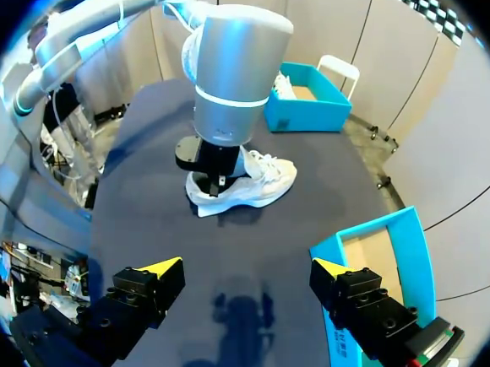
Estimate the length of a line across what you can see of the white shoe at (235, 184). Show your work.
Physical span ~ 24.8 cm
Endpoints: (197, 204), (284, 160)
Span in pixels = sqrt((284 - 197)**2 + (204 - 160)**2) = 97 px
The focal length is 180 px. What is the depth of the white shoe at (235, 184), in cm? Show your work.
Distance from the camera = focal length * physical span / span in pixels = 180 * 24.8 / 97 = 46.0 cm
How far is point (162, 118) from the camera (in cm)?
62.1
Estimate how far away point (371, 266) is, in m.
0.389
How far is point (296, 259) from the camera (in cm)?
40.4
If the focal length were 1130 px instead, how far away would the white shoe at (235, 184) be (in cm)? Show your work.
Distance from the camera = focal length * physical span / span in pixels = 1130 * 24.8 / 97 = 288.9 cm
